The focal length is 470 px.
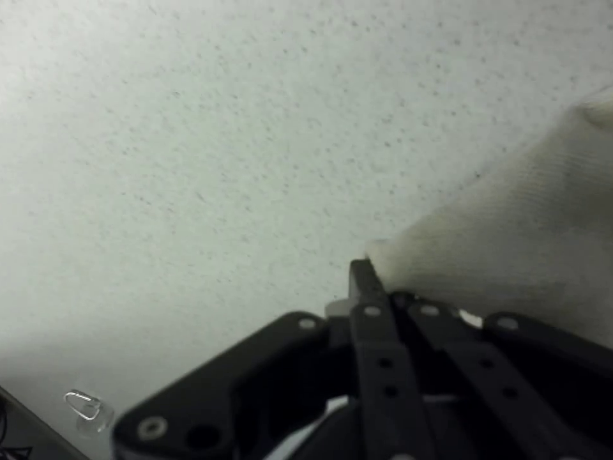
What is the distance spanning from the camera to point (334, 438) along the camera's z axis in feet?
0.28

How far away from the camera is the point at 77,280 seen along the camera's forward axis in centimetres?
41.9

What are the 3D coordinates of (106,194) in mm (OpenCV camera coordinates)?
(-144, -26, 331)

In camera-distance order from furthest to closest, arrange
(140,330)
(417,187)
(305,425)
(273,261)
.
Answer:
(140,330) > (273,261) > (417,187) > (305,425)

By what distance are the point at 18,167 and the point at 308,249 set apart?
230mm

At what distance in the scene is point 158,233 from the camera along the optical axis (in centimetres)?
34.0

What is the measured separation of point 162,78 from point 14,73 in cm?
11.0

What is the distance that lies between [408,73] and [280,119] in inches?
2.78

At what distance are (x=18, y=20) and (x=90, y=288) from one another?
0.24 meters

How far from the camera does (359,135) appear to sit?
9.45 inches

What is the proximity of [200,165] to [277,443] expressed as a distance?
205 millimetres

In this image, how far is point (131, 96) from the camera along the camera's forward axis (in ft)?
0.88

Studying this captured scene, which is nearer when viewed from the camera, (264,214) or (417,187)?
(417,187)

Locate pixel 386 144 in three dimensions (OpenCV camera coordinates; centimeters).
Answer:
(4.0, -4.3, 23.8)

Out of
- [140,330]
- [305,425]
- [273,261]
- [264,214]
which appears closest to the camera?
[305,425]

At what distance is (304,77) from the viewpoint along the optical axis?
0.754 ft

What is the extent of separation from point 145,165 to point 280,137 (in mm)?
103

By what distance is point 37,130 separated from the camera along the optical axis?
312 millimetres

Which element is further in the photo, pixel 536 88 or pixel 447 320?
pixel 536 88

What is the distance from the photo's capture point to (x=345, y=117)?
0.24 meters

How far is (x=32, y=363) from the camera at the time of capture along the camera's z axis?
1.906ft

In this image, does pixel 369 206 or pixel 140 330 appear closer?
pixel 369 206

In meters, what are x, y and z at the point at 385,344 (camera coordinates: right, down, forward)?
(0.018, 0.026, 0.106)
